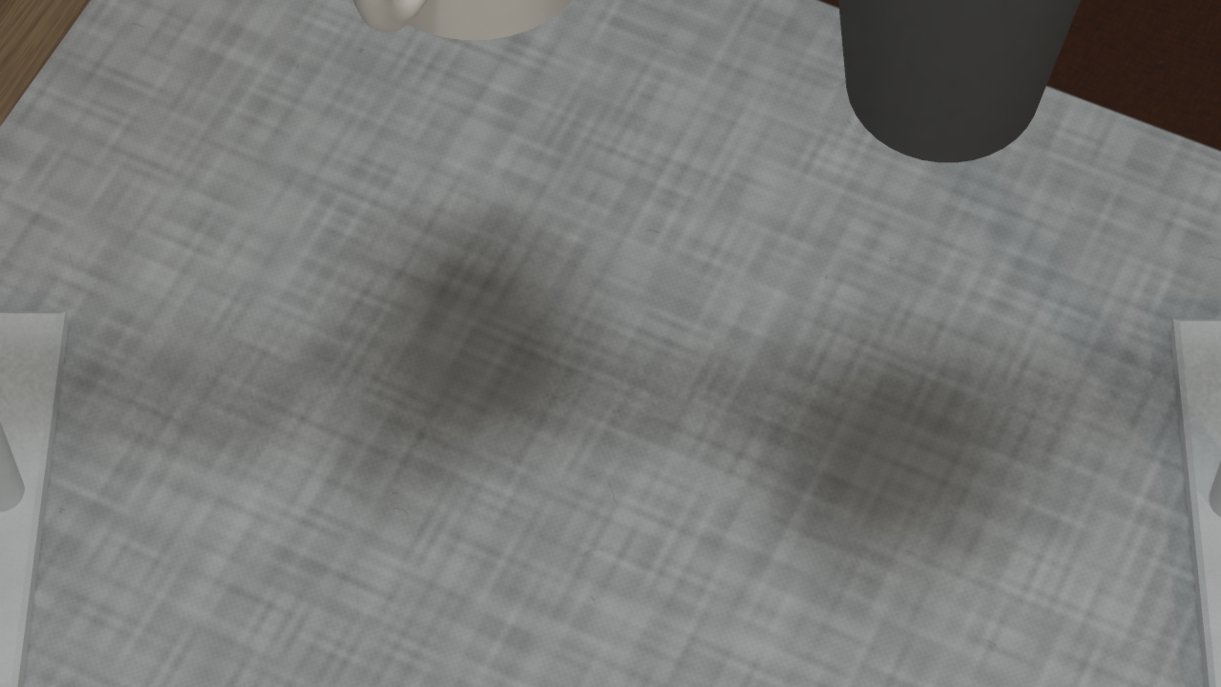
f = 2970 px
Seen from the camera, of the spot at <18, 607> and the spot at <1214, 122> the further one is the spot at <1214, 122>.
The spot at <354, 26> appears at a camera distance of 1234mm.
Along the camera's viewing axis, the spot at <1213, 331> is 1140mm out.
The spot at <71, 194> lies at roughly 1193mm from the camera.
As the crow flies, the spot at <1213, 331> to the spot at <1214, 122> is 1035mm.
